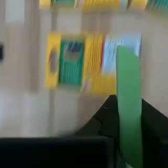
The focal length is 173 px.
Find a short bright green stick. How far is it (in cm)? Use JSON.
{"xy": [129, 104], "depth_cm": 7.9}
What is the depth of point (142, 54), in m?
0.200
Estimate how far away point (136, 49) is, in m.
0.191
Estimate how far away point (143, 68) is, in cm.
20.1
